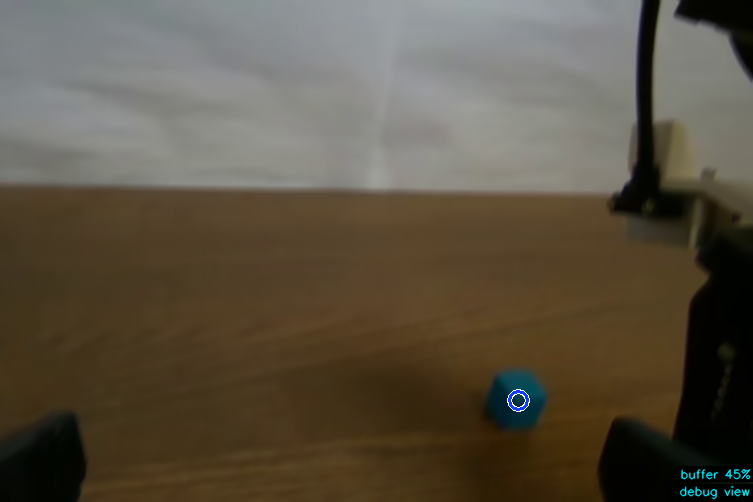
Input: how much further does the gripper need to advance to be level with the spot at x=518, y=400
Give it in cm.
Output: 20.5
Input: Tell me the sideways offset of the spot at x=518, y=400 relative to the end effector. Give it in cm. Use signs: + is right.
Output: 10.5
